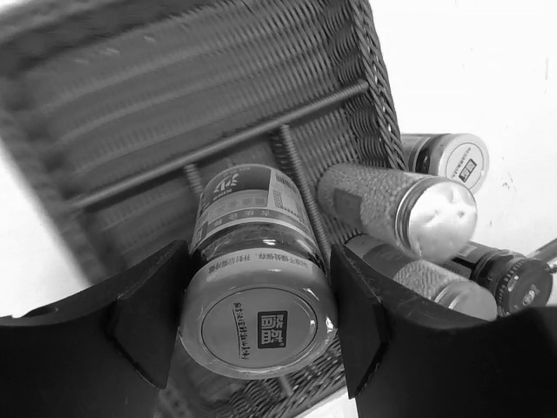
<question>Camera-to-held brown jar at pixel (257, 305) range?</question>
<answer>122 mm</answer>
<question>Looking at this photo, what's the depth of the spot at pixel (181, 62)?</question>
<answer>292 mm</answer>
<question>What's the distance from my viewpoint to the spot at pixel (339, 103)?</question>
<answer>348 mm</answer>
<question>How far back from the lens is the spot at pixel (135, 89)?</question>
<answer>285 mm</answer>
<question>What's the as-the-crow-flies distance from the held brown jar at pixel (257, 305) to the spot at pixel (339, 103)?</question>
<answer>278 mm</answer>
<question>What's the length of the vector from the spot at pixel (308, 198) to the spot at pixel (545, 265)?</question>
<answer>230 mm</answer>
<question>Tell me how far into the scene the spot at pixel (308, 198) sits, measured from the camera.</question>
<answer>304 mm</answer>
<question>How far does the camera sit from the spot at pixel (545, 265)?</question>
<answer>313 mm</answer>
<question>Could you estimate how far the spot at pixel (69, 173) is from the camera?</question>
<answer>277 mm</answer>
